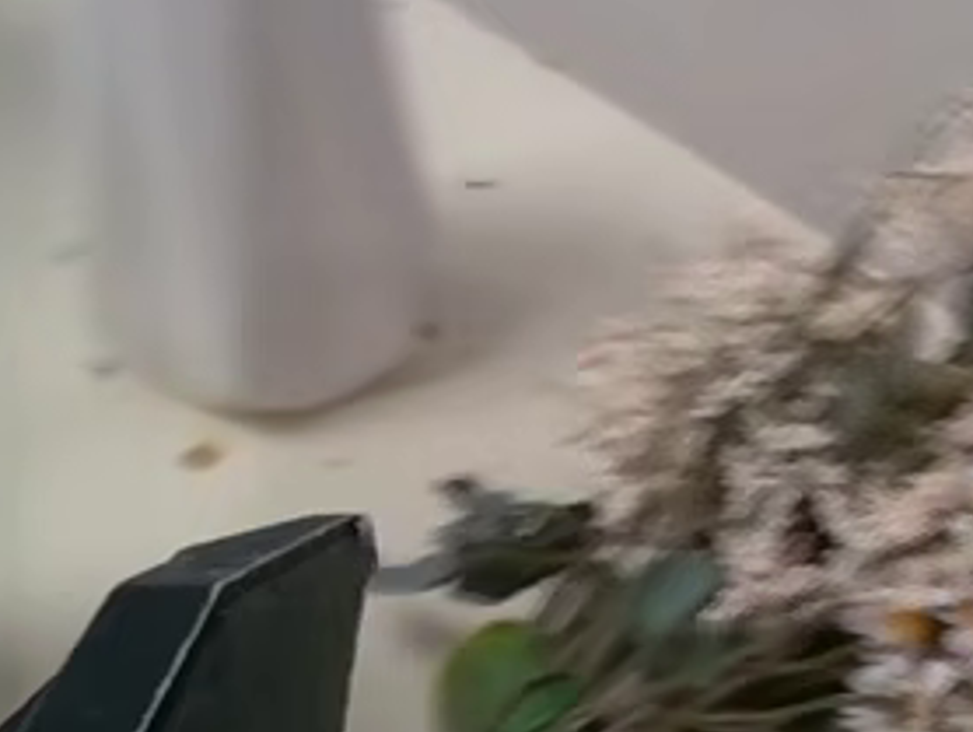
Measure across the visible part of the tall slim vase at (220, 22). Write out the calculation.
Physical span ≈ 5.7 cm
Endpoints: (76, 40), (372, 4)
Apparent span = √((372 - 76)² + (40 - 4)²) = 298 px
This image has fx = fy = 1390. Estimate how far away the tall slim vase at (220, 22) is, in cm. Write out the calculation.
Distance = focal length × physical span / apparent span = 1390 × 5.7 / 298 = 26.6 cm
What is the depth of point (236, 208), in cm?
28.3
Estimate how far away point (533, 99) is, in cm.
41.5
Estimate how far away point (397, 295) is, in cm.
31.5
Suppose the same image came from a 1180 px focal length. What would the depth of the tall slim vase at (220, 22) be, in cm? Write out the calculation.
Distance = focal length × physical span / apparent span = 1180 × 5.7 / 298 = 22.6 cm
